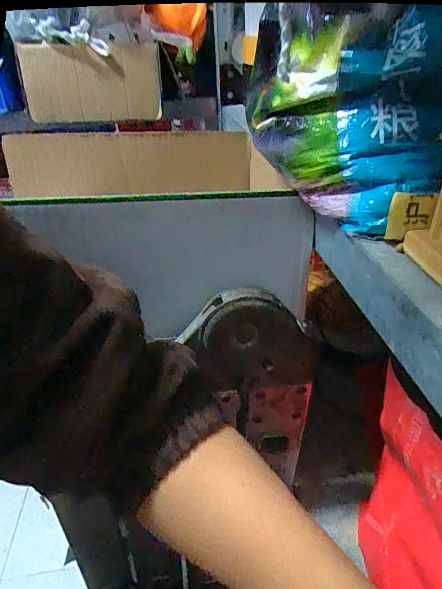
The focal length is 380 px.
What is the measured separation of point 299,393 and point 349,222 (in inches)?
7.05

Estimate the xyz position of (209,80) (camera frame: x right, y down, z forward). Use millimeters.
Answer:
(-23, -453, 807)

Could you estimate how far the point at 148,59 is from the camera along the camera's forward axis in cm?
66.5

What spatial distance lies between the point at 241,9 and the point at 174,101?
0.700 feet

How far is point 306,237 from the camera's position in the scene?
12.56 inches

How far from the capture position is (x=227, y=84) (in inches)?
30.35

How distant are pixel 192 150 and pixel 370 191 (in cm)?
34.2

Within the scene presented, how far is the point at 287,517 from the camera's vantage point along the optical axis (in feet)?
0.69

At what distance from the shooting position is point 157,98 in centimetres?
68.4

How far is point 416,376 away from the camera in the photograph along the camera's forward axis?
195mm

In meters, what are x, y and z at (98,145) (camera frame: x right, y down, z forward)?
(-0.163, -0.200, 0.510)

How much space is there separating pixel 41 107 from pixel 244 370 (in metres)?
0.61

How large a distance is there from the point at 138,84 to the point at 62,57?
13.0 cm

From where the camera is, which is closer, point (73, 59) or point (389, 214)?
point (389, 214)

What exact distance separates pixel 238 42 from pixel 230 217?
565 millimetres

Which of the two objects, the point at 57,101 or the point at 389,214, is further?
the point at 57,101

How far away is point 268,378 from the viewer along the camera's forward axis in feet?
1.14

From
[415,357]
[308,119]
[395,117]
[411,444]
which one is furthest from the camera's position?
[411,444]

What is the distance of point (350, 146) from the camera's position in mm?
240

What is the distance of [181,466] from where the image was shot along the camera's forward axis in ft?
0.70

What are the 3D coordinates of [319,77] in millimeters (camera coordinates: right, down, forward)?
(63, -137, 242)

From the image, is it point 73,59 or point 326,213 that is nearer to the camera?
point 326,213

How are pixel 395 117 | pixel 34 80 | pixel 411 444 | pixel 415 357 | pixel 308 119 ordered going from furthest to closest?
pixel 34 80 > pixel 411 444 > pixel 308 119 > pixel 395 117 > pixel 415 357
